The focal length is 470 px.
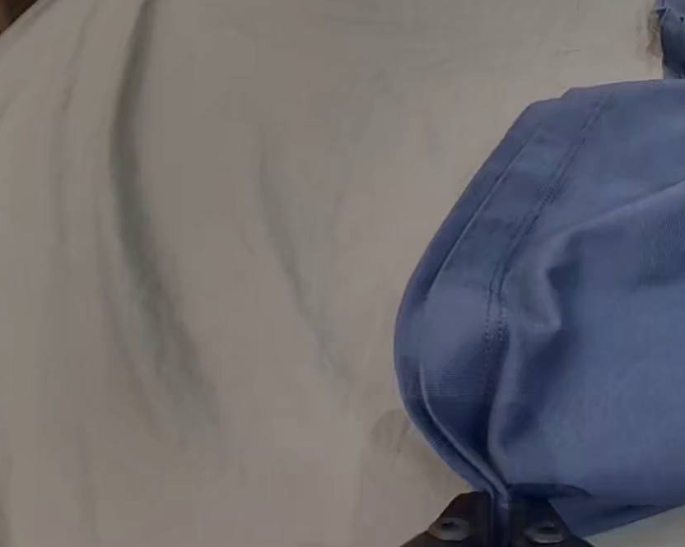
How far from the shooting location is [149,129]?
9.90 inches

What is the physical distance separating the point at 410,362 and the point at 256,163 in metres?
0.124

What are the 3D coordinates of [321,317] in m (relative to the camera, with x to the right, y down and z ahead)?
(-0.007, 0.014, 0.154)

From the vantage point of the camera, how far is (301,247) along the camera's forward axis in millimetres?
173

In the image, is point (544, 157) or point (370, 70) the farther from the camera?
point (370, 70)

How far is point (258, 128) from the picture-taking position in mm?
224

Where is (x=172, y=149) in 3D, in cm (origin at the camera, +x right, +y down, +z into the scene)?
(-9.0, -6.2, 23.3)

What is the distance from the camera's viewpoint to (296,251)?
0.173m

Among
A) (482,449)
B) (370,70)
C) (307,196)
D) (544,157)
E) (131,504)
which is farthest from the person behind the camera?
(370,70)

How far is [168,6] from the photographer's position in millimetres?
386

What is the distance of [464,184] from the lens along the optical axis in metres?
0.173

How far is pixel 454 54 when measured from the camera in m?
0.233

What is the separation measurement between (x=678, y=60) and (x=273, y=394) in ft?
0.858

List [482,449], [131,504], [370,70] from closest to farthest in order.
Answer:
[482,449] < [131,504] < [370,70]

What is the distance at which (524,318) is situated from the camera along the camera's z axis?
123 millimetres

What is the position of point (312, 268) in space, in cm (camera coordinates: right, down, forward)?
(-1.1, -0.2, 16.7)

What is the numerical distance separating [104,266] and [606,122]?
223mm

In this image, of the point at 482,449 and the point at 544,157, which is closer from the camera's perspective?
the point at 482,449

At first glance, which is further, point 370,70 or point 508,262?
point 370,70

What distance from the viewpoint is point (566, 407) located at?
11.2 cm

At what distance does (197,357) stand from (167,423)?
0.024m

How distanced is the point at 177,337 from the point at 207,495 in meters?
0.056
